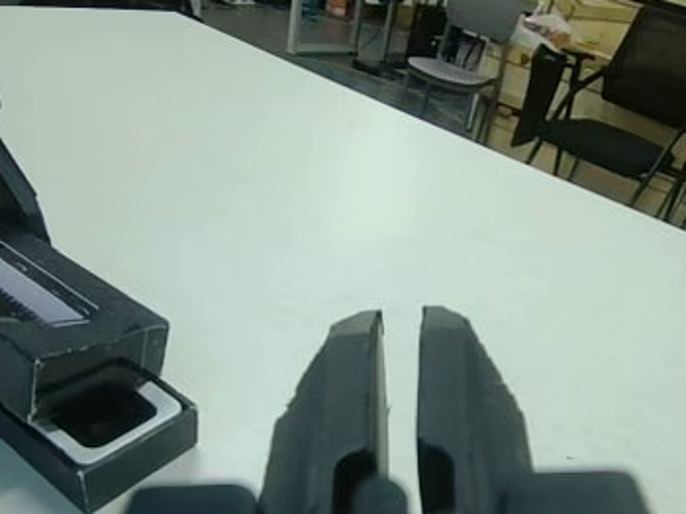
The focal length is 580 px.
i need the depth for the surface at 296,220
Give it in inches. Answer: 16.9 in
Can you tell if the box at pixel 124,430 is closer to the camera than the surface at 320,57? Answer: Yes
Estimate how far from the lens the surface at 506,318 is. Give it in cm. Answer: 36.1 cm
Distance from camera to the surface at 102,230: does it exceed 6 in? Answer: Yes
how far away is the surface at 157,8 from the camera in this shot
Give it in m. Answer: 2.285 m
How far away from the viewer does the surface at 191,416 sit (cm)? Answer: 22.3 cm
